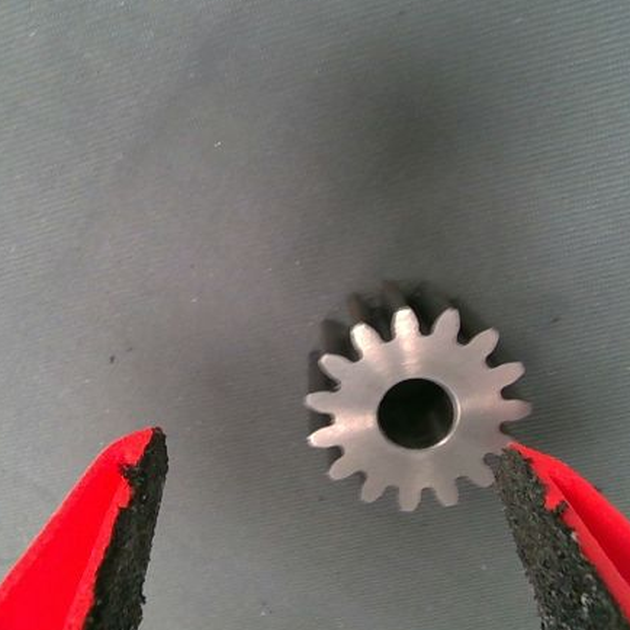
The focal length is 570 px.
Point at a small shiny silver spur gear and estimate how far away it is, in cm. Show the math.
Position in the image: (379, 408)
Edge pixels: (364, 500), (460, 317)
Apparent size = sqrt((460 - 364)^2 + (500 - 317)^2) = 207 px
True size: about 4.0 cm
Depth = focal length * true size / apparent size = 570 * 4.0 / 207 = 11.0 cm
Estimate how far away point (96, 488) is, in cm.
7.8
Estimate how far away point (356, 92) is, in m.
0.11
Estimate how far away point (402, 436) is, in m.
0.11
